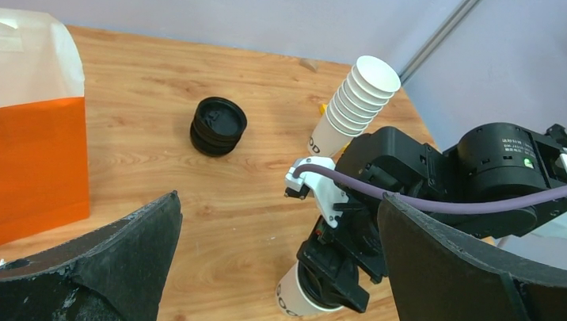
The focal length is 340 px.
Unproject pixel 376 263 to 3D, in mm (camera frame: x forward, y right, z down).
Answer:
(368, 100, 111)

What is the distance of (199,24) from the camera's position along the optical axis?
0.767 m

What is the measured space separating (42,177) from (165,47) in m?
0.476

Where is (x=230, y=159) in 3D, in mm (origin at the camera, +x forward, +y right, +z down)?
(655, -102, -1)

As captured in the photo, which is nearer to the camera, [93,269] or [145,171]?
[93,269]

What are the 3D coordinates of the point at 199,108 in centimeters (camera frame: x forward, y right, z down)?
(59.3, -14.5, -8.9)

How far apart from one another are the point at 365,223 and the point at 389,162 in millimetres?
101

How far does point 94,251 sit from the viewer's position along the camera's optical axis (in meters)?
0.083

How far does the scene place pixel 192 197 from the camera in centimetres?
57.9

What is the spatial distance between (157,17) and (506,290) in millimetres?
800

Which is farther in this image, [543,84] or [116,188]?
[543,84]

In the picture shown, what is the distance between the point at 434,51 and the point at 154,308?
1.115m

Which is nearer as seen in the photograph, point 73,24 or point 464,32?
point 73,24

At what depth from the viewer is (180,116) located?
2.176 feet

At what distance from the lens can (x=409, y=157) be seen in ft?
0.912

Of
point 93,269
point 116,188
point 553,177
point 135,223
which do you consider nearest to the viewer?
point 93,269

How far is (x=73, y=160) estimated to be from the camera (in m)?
0.361

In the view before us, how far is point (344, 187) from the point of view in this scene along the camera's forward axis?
0.297 m

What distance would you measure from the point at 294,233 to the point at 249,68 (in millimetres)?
421

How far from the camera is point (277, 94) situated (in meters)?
0.814

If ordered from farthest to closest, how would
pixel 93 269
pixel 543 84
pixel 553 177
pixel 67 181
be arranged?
pixel 543 84 > pixel 67 181 > pixel 553 177 > pixel 93 269

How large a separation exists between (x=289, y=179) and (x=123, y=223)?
0.867 ft

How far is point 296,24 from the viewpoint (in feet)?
2.786
